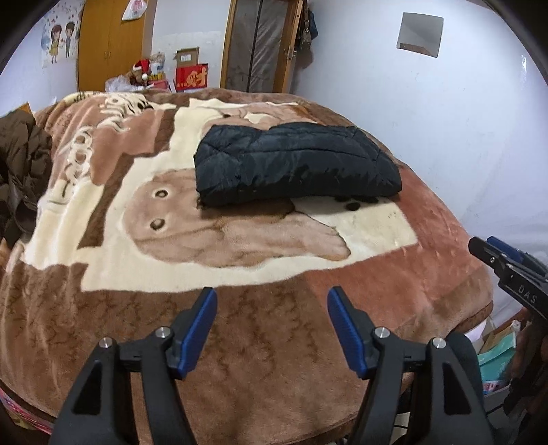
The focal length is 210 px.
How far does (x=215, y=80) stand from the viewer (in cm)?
212.8

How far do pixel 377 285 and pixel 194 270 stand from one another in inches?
12.11

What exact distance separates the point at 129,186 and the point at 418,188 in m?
0.806

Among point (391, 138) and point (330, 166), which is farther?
point (391, 138)

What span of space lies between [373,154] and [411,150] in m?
1.047

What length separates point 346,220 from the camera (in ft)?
1.445

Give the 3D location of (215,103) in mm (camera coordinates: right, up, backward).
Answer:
(-282, 665, -891)

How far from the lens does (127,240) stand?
1.095ft

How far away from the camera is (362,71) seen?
1281 millimetres

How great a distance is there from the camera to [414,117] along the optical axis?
101.1cm

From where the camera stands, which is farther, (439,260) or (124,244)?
(439,260)

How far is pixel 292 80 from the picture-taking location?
2411 mm

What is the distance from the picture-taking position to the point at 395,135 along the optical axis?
4.031ft

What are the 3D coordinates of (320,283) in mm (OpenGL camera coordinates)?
(79, -77, -322)

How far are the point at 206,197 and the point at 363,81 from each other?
180.8 centimetres

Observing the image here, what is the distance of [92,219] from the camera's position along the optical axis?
344 millimetres

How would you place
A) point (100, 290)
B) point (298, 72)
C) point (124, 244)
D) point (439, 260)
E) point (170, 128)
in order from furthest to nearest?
point (298, 72) > point (170, 128) > point (439, 260) > point (124, 244) > point (100, 290)
